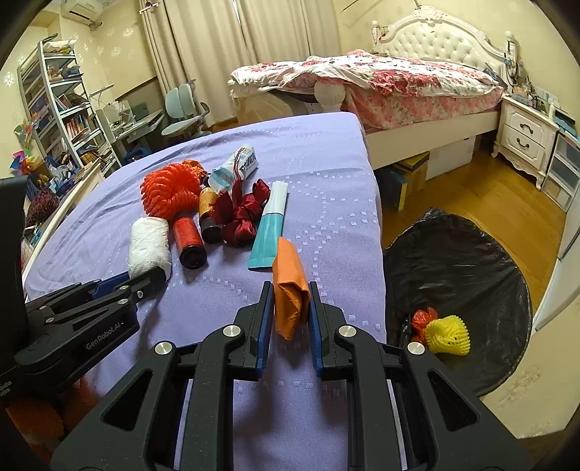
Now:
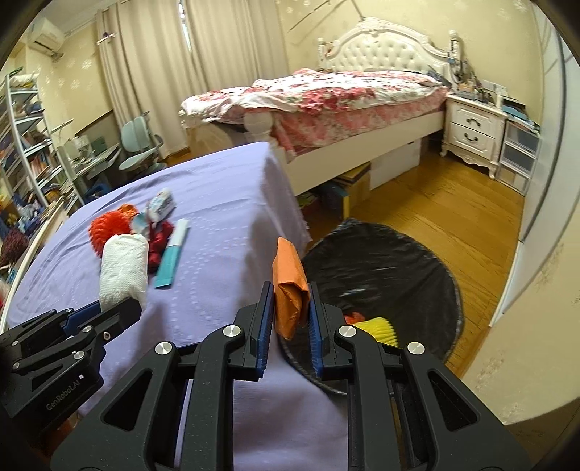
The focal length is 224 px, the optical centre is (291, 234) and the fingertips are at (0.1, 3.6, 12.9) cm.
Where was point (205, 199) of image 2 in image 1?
[299, 163]
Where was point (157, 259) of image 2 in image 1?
[251, 229]
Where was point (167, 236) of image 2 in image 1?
[261, 200]
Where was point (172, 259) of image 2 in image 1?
[274, 230]
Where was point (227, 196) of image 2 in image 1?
[329, 163]
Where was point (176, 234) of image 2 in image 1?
[276, 199]
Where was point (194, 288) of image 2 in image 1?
[317, 273]
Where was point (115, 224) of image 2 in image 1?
[181, 180]
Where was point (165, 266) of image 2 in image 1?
[262, 240]
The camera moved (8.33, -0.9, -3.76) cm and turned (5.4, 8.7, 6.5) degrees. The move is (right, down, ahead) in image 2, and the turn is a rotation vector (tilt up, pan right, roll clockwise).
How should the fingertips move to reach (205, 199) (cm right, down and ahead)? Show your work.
In image 1: (299, 163)
Lens distortion: too large to triangulate
Depth ≈ 29.5 cm
Right of the camera ≈ -11.9 cm
Down from the camera ≈ -4.8 cm
From the fingertips = (right, down, depth) − fingertips = (-11.9, -4.8, 29.5) − (0.1, 3.6, 12.9) = (-12.0, -8.4, 16.6) cm
Would closing now pinch that exact spot? no
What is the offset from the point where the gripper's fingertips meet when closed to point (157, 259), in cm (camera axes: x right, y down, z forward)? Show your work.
In image 1: (251, 229)
Lens distortion: too large to triangulate
Depth ≈ 20.5 cm
Right of the camera ≈ -14.1 cm
Down from the camera ≈ 2.7 cm
From the fingertips = (right, down, depth) − fingertips = (-14.1, 2.7, 20.5) − (0.1, 3.6, 12.9) = (-14.2, -0.9, 7.6) cm
Would closing now pinch that exact spot? no
